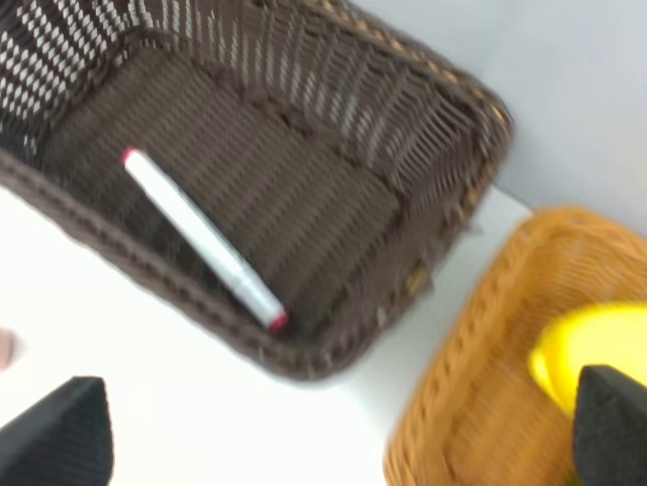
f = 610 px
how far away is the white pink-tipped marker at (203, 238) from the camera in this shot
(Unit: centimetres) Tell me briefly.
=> Around 39.1 centimetres.
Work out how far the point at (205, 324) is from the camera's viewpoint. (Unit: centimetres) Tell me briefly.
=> About 30.2 centimetres.
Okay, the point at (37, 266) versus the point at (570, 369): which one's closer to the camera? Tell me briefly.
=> That would be the point at (570, 369).
